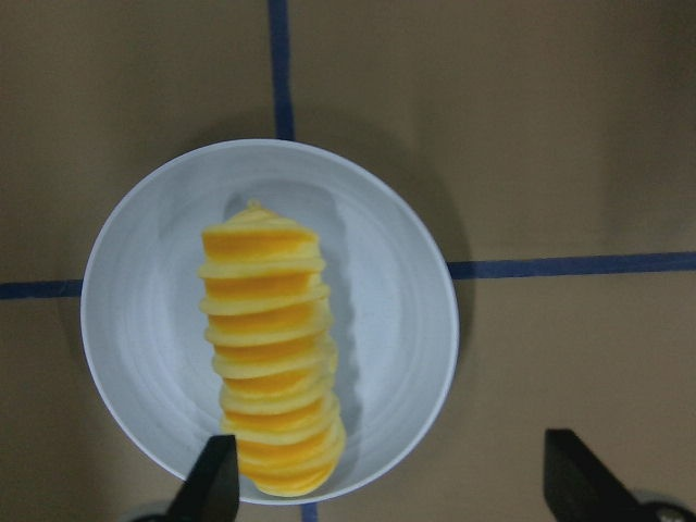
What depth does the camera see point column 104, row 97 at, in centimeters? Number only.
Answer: 27.3
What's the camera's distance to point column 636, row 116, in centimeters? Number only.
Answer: 25.2
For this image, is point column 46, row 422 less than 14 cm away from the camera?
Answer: No.
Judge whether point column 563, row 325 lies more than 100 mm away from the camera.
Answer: Yes.
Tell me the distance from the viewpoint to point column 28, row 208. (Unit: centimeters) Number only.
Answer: 29.0
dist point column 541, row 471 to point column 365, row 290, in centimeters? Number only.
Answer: 14.9
